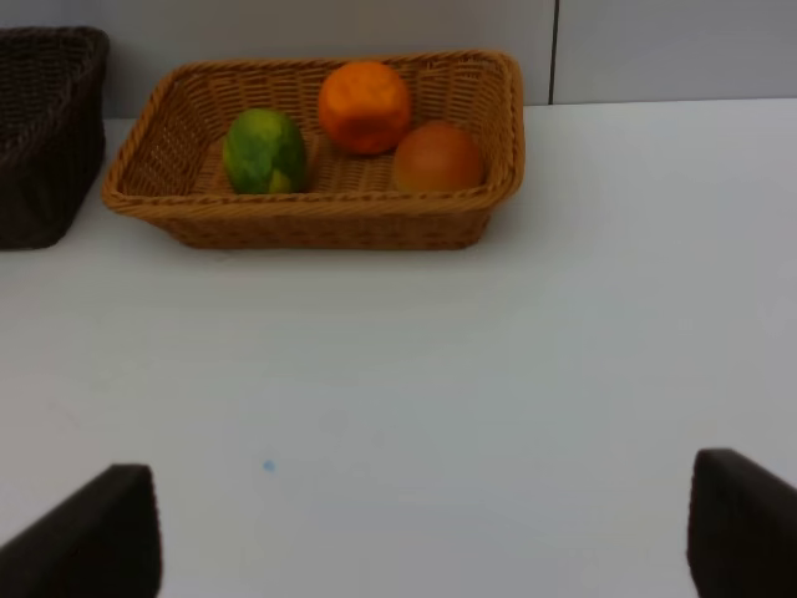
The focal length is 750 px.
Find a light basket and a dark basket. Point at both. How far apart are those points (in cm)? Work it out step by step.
Light basket: pixel (311, 218), depth ~ 49.4 cm
Dark basket: pixel (44, 138), depth ~ 51.9 cm
Gap across the image ~ 19.4 cm
Depth gap = 51.9 - 49.4 = 2.5 cm
Distance = sqrt(gap across the image**2 + depth gap**2) = sqrt(19.4**2 + 2.5**2) = 19.6 cm
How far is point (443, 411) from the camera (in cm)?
44.9
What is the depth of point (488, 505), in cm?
40.7
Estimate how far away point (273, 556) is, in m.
0.397
